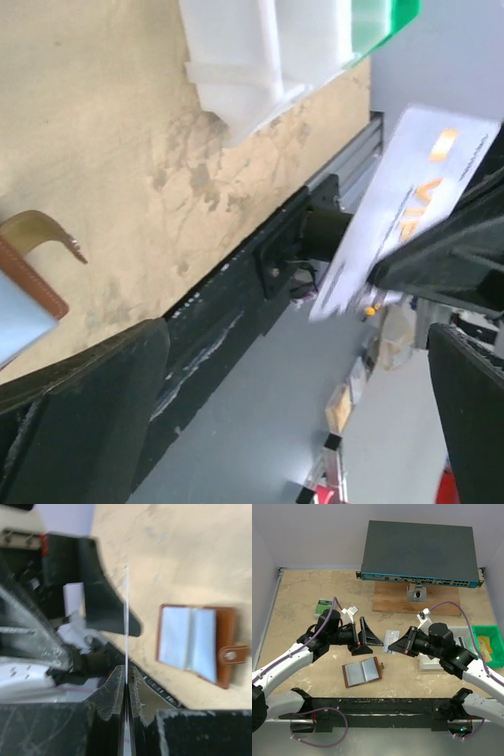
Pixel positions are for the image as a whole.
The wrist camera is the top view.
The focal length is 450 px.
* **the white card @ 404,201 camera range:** 16 centimetres.
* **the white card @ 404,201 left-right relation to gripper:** Right.
